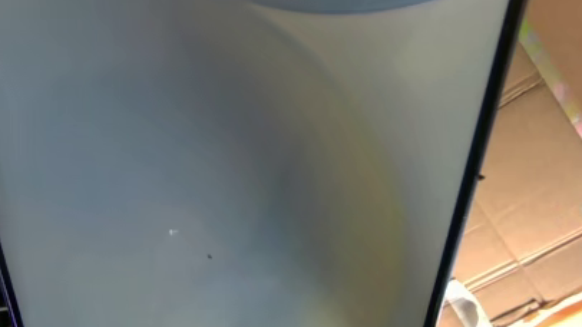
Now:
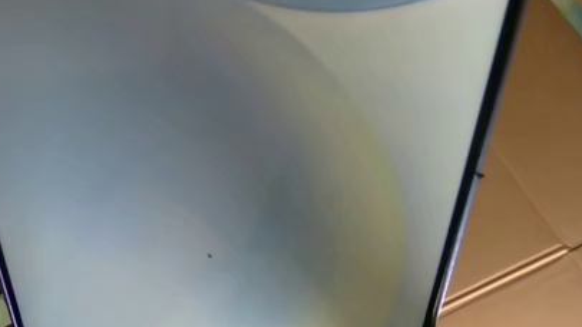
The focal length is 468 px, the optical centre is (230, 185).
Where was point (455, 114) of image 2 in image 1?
moved
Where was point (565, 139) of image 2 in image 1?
hidden
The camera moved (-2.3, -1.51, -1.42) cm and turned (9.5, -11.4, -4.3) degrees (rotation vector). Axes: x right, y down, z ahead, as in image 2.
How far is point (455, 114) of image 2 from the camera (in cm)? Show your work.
Match in image 1: it moved, so can't triangulate
Depth by eye ≈ 6.6 cm
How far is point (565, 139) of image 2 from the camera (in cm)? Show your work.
Match in image 1: hidden, so can't triangulate
Depth by eye ≈ 82.2 cm
